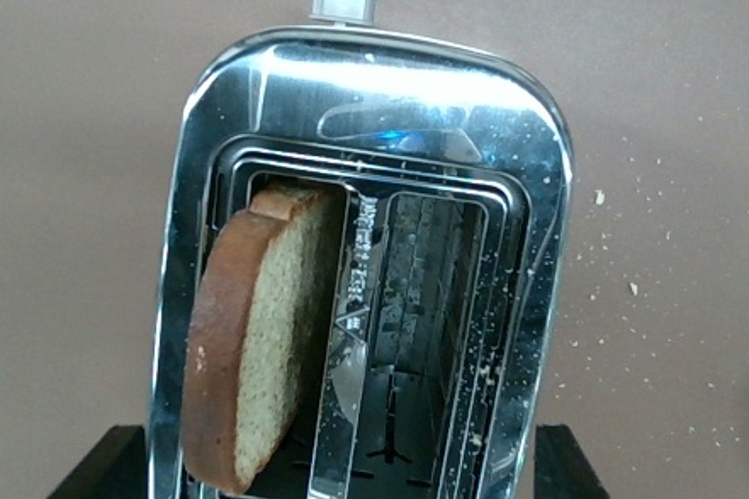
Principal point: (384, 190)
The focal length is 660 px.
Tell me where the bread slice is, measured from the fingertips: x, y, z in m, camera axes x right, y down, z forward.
(-0.030, -0.025, 0.056)

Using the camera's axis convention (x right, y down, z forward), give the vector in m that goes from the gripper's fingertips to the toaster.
(0.011, 0.067, 0.120)

